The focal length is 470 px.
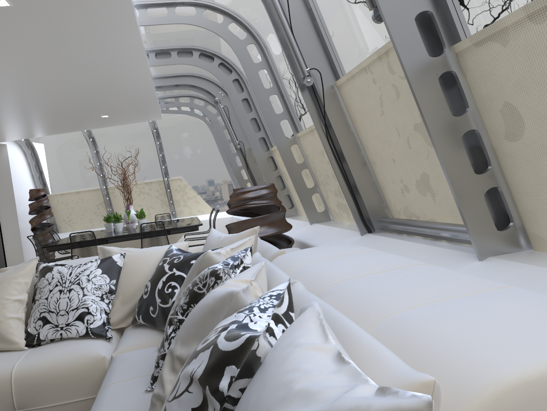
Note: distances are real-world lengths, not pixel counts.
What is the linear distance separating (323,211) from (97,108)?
4.83 meters

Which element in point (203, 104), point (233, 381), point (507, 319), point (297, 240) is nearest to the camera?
point (233, 381)

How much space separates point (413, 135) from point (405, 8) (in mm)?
867

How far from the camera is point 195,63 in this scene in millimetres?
6536

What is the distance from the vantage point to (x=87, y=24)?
14.4ft

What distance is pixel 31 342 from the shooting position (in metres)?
2.70

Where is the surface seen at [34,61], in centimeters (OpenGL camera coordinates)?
(-263, 158, -522)

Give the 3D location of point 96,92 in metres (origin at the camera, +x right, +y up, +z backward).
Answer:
(-2.60, 1.65, -6.97)

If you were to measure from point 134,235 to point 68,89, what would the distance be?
92.3 inches

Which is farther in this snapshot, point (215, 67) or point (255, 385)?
point (215, 67)

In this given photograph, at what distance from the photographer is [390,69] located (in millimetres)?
2774

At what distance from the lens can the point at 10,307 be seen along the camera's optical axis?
271 centimetres

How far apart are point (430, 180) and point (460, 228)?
1.25 ft

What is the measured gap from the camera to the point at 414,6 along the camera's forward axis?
2.18 m

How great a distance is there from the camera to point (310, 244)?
14.5 feet

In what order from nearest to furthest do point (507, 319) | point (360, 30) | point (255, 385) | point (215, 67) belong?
1. point (255, 385)
2. point (507, 319)
3. point (360, 30)
4. point (215, 67)

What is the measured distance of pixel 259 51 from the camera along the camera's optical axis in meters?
5.15

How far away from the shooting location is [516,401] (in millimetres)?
783

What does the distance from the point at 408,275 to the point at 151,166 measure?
1061 cm

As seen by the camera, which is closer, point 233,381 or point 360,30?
point 233,381

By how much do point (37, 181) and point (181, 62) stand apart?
6769 mm

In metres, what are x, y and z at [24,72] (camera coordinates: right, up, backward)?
(-2.92, 1.56, -5.55)

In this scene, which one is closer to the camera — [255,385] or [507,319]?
[255,385]
